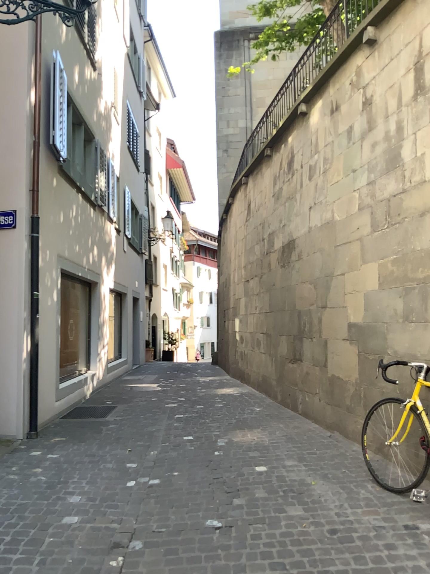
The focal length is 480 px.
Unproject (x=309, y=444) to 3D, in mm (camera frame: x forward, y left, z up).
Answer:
(4680, -914, -1554)

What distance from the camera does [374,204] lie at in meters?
4.50

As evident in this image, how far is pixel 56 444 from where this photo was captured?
16.0 feet

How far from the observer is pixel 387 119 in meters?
4.36

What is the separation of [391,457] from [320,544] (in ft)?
4.13

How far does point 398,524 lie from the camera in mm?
2932

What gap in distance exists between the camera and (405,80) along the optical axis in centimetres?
406

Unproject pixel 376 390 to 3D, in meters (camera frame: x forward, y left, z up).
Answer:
(4.36, -1.47, -0.96)

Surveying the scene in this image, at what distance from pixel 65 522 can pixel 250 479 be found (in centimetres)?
144

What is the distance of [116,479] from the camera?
153 inches

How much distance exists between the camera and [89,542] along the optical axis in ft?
9.39

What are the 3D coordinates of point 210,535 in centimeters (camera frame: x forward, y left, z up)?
(291, 3, -152)

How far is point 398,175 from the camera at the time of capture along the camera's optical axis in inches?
161

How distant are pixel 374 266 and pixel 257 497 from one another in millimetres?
2288

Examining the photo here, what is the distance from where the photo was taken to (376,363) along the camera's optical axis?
14.4 ft
